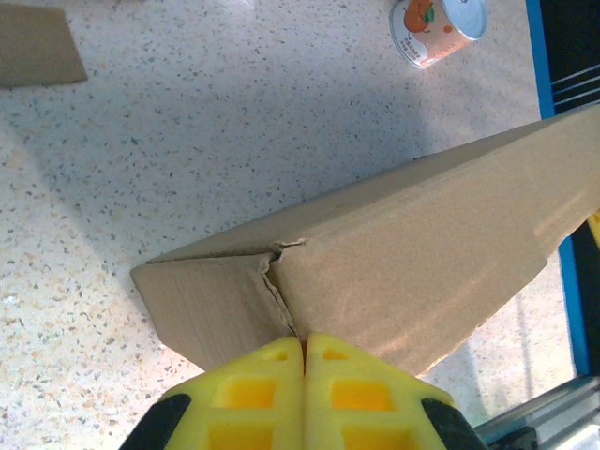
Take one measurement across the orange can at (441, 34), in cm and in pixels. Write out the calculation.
Real size ~ 8.8 cm
Edges: (392, 34), (483, 34)
Size in pixels = 483 - 392 = 91 px
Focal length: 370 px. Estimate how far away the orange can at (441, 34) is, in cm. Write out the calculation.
Depth = focal length * real size / size in pixels = 370 * 8.8 / 91 = 35.8 cm
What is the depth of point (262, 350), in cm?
8.1
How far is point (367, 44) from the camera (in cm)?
35.7
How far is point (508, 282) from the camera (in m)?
0.16
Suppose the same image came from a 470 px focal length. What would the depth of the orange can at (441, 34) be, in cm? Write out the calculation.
Depth = focal length * real size / size in pixels = 470 * 8.8 / 91 = 45.5 cm
